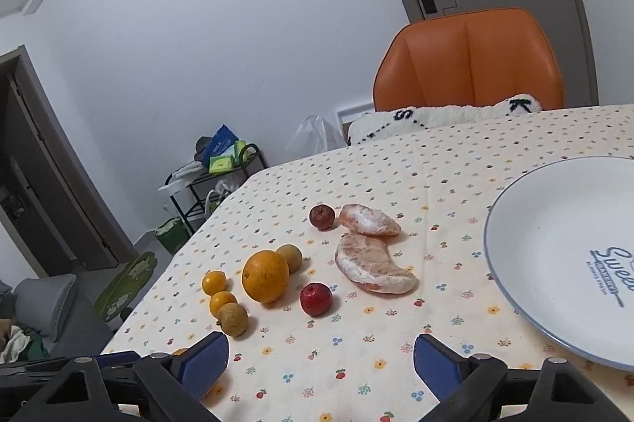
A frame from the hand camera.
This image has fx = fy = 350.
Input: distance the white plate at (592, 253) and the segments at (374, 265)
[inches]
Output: 6.6 in.
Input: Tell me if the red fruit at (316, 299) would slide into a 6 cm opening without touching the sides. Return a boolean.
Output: True
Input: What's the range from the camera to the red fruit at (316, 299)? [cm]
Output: 26.0 cm.
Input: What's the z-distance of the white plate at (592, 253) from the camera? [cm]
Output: 19.4 cm.
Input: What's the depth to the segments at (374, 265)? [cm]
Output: 26.3 cm.
